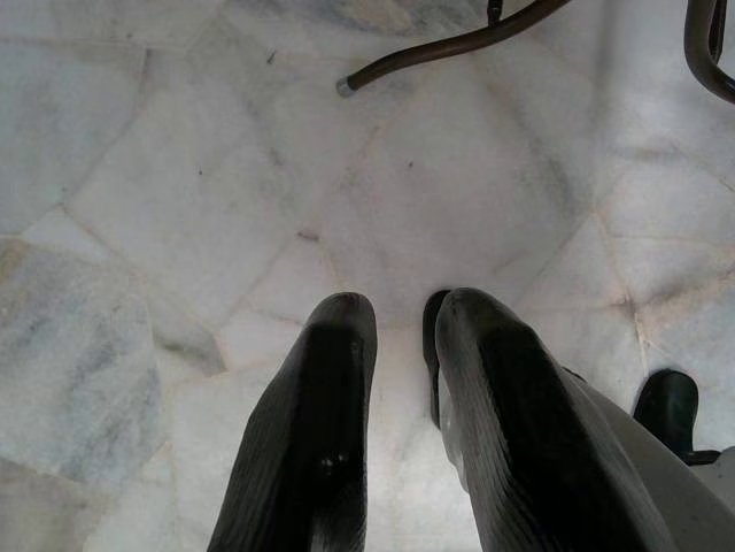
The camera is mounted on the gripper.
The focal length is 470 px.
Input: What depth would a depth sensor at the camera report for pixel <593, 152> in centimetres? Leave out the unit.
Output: 66.6
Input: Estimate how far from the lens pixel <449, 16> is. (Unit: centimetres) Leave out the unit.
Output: 68.4
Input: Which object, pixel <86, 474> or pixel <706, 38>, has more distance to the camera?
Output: pixel <86, 474>
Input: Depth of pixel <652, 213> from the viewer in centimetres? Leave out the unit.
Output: 65.6
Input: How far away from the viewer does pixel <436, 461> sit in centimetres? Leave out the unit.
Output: 65.5
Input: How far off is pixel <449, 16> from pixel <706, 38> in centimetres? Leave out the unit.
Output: 34.6
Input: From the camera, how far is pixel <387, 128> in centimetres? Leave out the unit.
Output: 68.4
